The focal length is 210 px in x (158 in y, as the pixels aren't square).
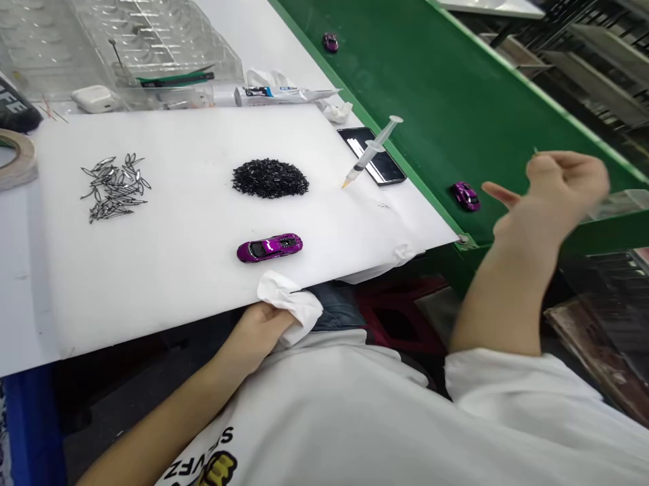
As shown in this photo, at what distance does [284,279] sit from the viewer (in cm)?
23.2

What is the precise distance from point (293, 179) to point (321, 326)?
31.2 cm

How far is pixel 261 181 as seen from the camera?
10.63 inches

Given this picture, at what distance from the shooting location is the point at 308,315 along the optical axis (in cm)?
23.6

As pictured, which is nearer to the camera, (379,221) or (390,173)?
(379,221)

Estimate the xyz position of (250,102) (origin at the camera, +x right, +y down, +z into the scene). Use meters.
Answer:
(-0.121, -0.305, 0.333)

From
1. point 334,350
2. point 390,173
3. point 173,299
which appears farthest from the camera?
point 390,173

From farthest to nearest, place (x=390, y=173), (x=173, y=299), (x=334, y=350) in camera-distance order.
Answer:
(x=390, y=173) → (x=334, y=350) → (x=173, y=299)

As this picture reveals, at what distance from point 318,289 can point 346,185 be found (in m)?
0.251

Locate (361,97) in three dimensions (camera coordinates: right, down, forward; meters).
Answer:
(0.076, -0.426, 0.492)

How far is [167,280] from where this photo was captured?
195mm

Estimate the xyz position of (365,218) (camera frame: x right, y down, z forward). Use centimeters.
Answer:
(5.2, -4.5, 30.5)

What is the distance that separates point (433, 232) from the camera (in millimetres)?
341

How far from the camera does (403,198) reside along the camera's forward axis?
0.352m

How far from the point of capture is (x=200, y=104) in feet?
1.052

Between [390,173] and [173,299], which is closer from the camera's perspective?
[173,299]

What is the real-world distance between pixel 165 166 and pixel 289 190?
0.544 feet

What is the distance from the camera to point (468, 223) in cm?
42.2

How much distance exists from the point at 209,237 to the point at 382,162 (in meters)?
0.312

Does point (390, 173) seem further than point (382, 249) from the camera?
Yes

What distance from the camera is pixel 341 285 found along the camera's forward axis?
1.108m

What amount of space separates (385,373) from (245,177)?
33.9 cm

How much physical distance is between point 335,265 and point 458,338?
19.5cm
